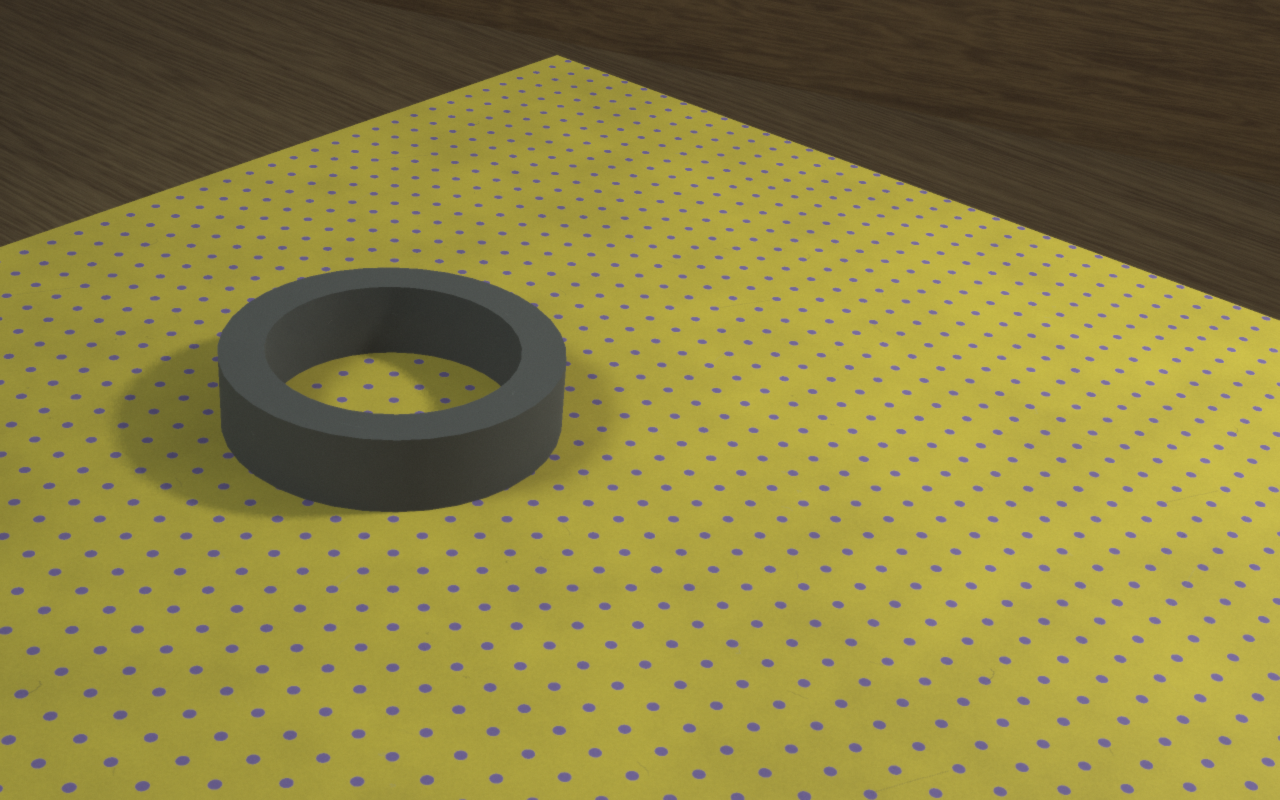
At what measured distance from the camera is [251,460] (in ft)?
1.620

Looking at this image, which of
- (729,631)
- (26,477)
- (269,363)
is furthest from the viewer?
(269,363)

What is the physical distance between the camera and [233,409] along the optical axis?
19.42 inches

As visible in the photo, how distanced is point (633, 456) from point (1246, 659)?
181mm

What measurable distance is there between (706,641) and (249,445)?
144 millimetres

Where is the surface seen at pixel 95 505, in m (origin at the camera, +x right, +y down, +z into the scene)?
(-0.150, 0.029, 0.476)

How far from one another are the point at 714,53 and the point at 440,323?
8.468ft

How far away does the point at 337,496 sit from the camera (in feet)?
1.585

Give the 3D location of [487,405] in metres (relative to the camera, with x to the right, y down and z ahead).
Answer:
(-0.043, 0.002, 0.492)

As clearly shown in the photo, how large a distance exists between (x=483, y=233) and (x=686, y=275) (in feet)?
0.256

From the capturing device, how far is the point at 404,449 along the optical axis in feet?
1.559

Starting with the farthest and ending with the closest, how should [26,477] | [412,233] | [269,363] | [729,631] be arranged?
1. [412,233]
2. [269,363]
3. [26,477]
4. [729,631]

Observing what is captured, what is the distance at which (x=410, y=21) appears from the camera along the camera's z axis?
3.168 meters

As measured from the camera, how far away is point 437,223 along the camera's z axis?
0.644 m

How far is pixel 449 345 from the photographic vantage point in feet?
1.826

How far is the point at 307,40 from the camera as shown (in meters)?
3.041

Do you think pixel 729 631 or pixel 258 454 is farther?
pixel 258 454

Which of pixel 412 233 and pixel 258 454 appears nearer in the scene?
pixel 258 454

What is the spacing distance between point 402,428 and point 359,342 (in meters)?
0.085

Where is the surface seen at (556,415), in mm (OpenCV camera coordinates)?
(-25, 5, 513)

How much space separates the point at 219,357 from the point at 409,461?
0.070m

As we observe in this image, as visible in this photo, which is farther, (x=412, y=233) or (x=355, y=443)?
(x=412, y=233)

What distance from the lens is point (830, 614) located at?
462mm
